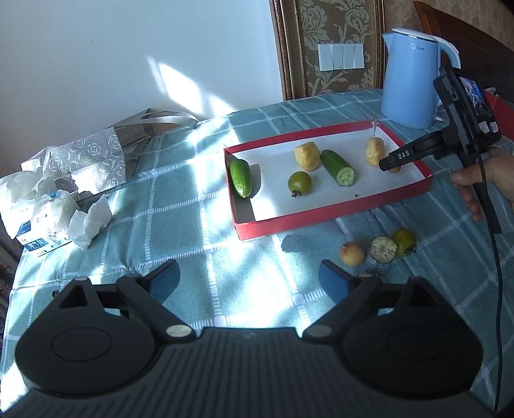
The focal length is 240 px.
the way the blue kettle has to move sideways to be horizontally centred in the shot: left.
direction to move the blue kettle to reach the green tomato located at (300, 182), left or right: left
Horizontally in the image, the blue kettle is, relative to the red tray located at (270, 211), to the right.
